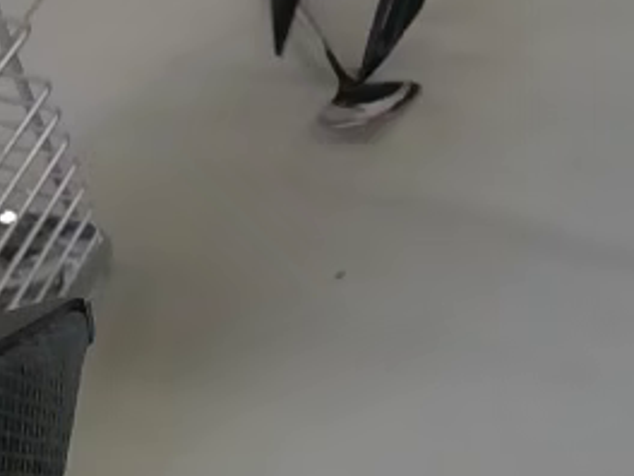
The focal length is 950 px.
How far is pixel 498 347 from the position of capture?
29.9 cm

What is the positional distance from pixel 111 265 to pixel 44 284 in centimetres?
3.2

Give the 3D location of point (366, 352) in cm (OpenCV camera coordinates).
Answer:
(1.5, 3.6, 30.2)

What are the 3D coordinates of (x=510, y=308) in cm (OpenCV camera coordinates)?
(6.3, 2.3, 30.9)

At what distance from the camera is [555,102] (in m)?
0.373

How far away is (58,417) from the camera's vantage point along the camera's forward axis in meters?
0.091

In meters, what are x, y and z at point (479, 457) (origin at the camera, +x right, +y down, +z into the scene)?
(0.047, 0.064, 0.274)

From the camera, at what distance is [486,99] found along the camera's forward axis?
1.232 ft

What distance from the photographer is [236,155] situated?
363 millimetres

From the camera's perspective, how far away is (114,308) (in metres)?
0.319

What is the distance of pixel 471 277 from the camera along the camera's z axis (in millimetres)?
319

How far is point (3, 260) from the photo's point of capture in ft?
0.983

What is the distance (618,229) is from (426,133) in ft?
0.266

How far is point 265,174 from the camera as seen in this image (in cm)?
35.6

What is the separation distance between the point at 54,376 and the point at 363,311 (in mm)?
226

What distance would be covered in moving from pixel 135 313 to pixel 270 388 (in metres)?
0.055
